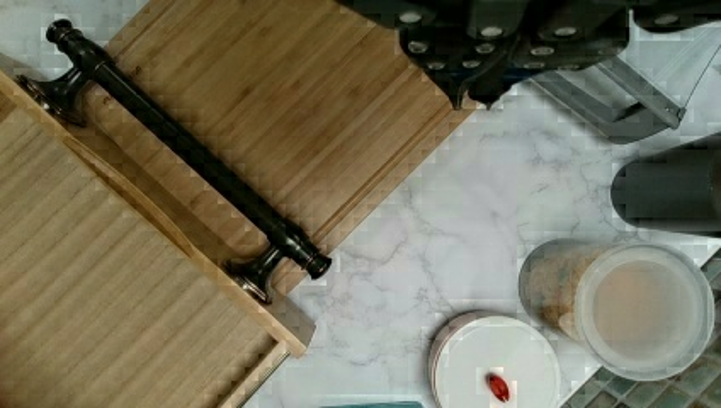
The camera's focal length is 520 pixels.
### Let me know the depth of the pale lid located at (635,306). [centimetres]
39.0

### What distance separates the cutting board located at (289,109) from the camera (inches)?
20.5

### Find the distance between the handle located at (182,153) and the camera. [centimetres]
45.2

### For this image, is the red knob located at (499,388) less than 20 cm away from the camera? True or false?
False.

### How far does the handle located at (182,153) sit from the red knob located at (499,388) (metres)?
0.339

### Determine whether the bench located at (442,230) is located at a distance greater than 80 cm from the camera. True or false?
False.

